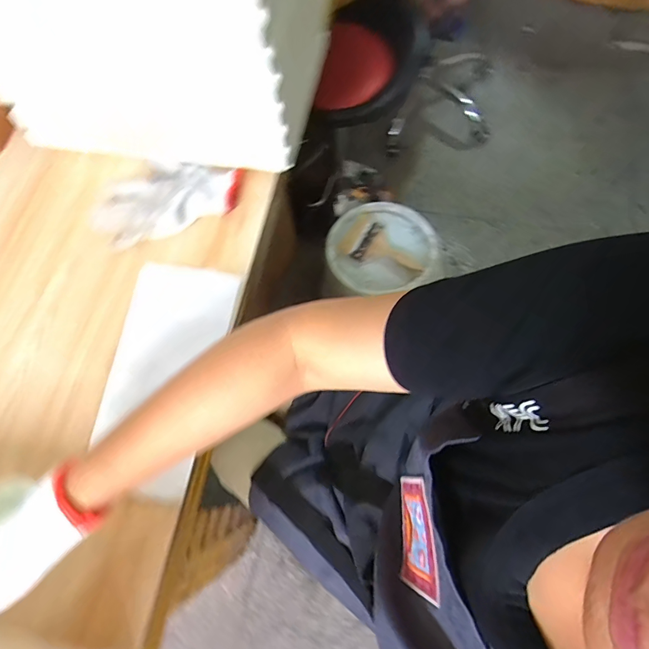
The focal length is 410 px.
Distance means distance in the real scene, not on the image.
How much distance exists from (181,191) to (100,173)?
4.67 inches

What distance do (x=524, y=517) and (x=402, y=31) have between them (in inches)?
43.44

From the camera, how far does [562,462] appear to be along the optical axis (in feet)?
0.632

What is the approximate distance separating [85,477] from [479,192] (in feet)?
4.790

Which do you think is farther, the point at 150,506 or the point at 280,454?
the point at 280,454

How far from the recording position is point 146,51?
1.547 ft

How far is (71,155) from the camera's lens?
1.918 feet

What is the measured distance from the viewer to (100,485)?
279 millimetres

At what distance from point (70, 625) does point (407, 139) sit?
1575mm

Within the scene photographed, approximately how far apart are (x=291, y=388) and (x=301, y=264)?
1308mm

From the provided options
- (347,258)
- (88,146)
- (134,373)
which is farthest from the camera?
(347,258)

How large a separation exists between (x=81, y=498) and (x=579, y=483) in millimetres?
297

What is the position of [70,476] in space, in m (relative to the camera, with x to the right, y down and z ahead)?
(-0.174, 0.104, 0.279)

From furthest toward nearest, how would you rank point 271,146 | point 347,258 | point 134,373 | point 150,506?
point 347,258 > point 271,146 > point 134,373 > point 150,506

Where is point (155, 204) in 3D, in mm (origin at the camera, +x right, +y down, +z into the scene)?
(-227, -161, 546)

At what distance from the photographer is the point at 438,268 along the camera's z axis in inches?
35.86

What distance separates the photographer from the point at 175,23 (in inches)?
17.14

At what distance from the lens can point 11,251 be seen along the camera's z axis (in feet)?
1.740

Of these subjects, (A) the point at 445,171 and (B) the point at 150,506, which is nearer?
(B) the point at 150,506

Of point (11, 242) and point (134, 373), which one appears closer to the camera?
point (134, 373)

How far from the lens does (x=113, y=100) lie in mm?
531

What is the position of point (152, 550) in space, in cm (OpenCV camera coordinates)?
(-17.3, 22.7, 40.9)

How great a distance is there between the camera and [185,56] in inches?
18.30
